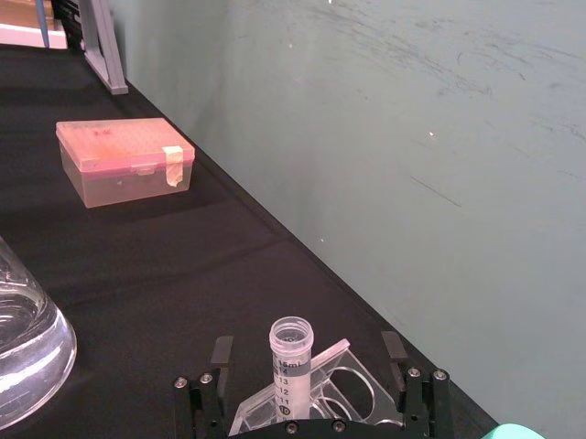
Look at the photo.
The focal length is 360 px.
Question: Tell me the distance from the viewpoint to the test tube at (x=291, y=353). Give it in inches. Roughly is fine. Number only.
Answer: 6

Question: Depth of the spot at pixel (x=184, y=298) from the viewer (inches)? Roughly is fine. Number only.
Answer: 12

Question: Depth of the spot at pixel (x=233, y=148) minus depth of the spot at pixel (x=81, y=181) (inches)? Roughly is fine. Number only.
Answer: 28

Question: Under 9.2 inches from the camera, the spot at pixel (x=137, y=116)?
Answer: no

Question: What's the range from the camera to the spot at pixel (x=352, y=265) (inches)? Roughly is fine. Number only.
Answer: 33

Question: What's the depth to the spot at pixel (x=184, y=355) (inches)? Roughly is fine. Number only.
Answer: 10

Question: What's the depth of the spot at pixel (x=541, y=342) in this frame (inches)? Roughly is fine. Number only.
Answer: 23

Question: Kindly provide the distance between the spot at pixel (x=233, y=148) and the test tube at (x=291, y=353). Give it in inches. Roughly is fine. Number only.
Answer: 38

